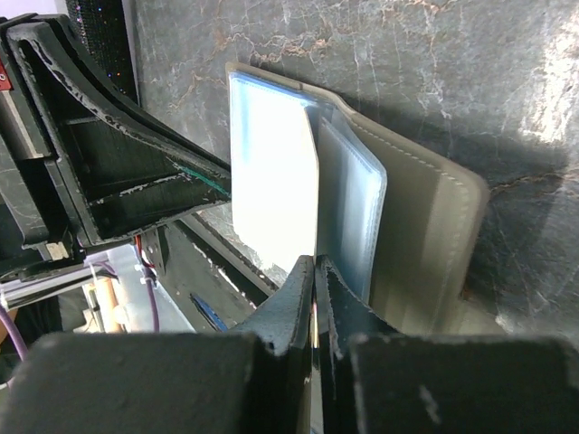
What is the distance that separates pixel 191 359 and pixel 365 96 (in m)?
0.128

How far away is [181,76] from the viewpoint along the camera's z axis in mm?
274

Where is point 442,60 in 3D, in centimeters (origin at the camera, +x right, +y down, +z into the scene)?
(4.6, -4.7, 11.3)

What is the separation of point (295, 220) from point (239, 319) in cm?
15.7

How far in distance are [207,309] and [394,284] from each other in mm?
258

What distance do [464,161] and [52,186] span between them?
0.177 m

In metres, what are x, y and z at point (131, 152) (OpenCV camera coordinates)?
(-0.077, -0.032, 0.198)

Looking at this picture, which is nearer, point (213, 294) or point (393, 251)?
point (393, 251)

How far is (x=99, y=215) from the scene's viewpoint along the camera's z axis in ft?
0.651

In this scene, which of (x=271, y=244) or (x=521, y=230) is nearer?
(x=521, y=230)

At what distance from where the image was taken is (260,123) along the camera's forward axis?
0.628 ft

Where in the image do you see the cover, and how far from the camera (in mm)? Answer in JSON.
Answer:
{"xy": [427, 227], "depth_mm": 121}

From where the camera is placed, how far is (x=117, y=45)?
0.325 meters

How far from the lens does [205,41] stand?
0.762ft

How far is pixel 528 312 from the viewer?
11.2cm

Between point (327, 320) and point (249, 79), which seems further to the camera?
point (249, 79)

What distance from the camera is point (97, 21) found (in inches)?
12.06

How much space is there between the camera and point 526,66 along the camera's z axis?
0.095 m
